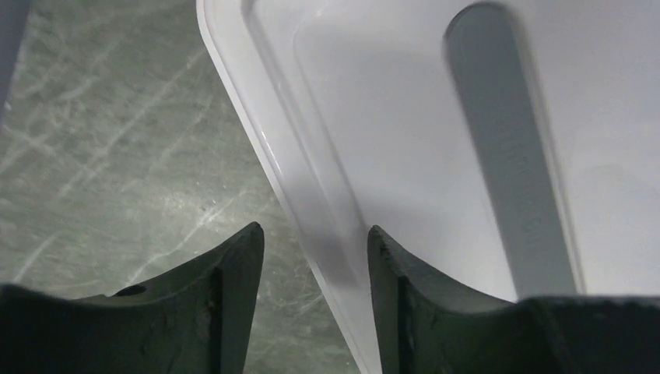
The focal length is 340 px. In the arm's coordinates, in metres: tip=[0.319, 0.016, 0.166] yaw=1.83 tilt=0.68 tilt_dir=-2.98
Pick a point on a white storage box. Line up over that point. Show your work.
White storage box: pixel (374, 97)
Going straight down, the gripper lands at: (314, 219)
Offset right in the picture ≈ 0.026 m
Offset up in the picture ≈ 0.057 m
Picture right, in the arm's axes = (cos(yaw), sin(yaw)) = (cos(1.83), sin(1.83)) = (-0.256, 0.967)
Picture up, in the arm's axes = (-sin(yaw), cos(yaw)) = (-0.967, -0.256)
Move = offset right × picture right + offset up × picture up = 0.026 × (-0.256, 0.967) + 0.057 × (-0.967, -0.256) = (-0.062, 0.011) m
Target = tip + move = (0.319, 0.016) + (-0.062, 0.011) = (0.257, 0.027) m
Distance to move = √((-0.062)² + 0.011²) = 0.063 m
Lined up before moving (within 0.02 m)? 0.063 ≥ 0.02, so no
